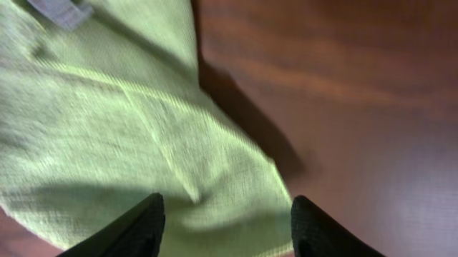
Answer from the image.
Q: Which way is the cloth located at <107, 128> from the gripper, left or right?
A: Left.
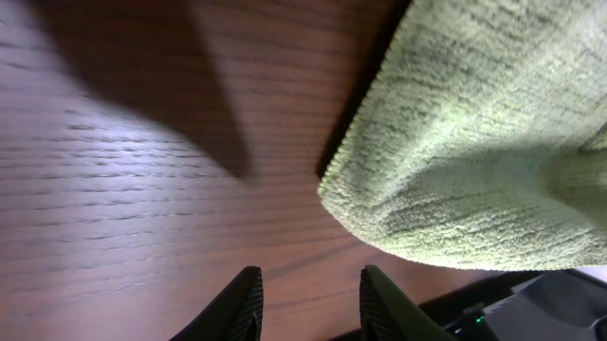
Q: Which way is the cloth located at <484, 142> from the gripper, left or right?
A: Right.
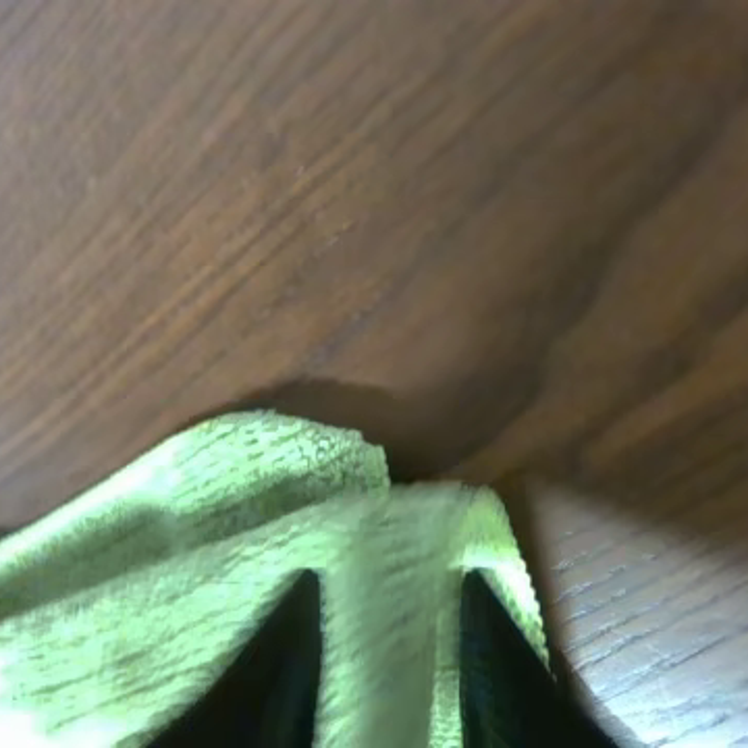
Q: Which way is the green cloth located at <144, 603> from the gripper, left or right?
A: Left.
